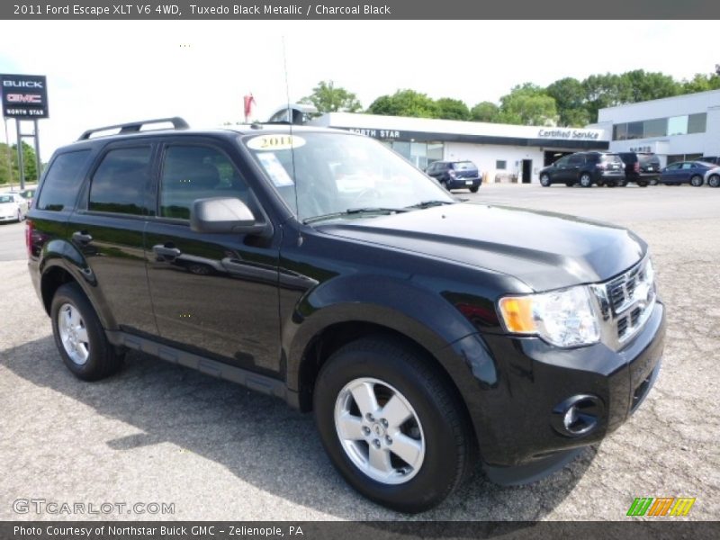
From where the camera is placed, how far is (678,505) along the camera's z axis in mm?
2662

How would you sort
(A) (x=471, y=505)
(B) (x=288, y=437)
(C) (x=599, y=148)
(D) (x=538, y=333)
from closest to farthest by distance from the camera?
(D) (x=538, y=333), (A) (x=471, y=505), (B) (x=288, y=437), (C) (x=599, y=148)

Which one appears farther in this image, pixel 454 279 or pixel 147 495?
pixel 147 495

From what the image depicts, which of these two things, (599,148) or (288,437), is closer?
(288,437)

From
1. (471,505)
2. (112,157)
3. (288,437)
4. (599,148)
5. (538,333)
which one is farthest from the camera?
(599,148)

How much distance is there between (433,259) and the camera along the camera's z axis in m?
2.50

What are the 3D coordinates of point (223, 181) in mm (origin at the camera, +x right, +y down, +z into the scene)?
(-813, -529, 3410)

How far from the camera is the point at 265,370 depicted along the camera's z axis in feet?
10.5

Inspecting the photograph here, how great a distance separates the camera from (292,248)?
9.67ft

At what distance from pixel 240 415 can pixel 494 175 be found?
1959 inches

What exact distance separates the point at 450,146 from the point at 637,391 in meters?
47.5

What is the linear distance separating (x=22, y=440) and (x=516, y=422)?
305 centimetres

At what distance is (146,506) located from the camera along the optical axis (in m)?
2.83

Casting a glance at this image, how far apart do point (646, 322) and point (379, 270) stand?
1.35 m

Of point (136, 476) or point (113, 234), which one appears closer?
point (136, 476)

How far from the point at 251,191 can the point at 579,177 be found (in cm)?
2957

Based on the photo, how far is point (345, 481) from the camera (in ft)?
9.57

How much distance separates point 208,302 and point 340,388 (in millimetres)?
1080

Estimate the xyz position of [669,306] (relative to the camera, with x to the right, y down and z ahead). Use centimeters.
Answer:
(306, 36, 566)

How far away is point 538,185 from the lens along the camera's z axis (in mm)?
38094

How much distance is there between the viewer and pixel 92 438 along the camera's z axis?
354 centimetres

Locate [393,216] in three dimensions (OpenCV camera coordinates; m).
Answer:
(0.19, -0.30, 3.23)

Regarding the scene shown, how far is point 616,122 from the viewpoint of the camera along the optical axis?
180 feet
